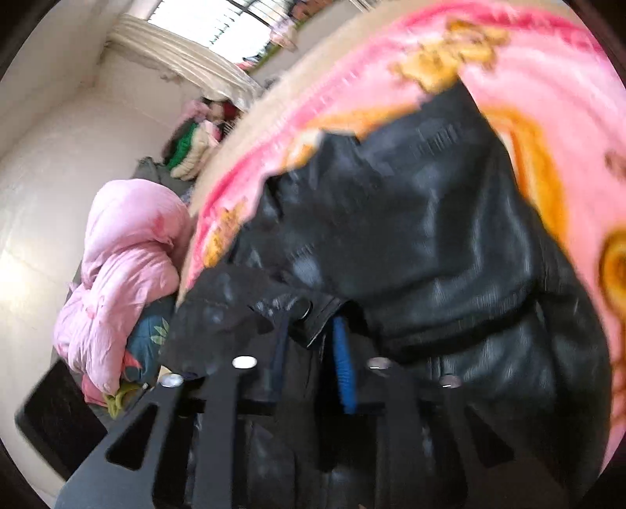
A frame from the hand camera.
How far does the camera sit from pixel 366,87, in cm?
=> 33.2
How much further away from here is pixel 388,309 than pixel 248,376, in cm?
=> 7.0
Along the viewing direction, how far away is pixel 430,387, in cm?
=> 6.5
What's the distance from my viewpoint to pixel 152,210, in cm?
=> 72.9
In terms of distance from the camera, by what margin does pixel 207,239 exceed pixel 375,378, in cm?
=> 55.9
